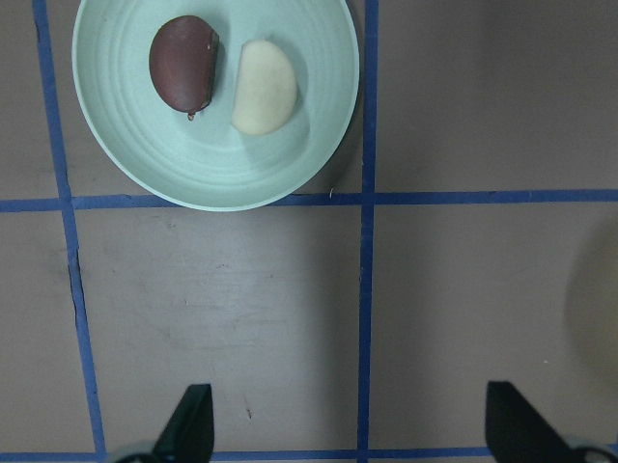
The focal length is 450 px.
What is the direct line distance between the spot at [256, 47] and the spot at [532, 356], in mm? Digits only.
342
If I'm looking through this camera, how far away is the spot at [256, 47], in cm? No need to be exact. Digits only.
30
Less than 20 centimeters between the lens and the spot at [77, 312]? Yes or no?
no
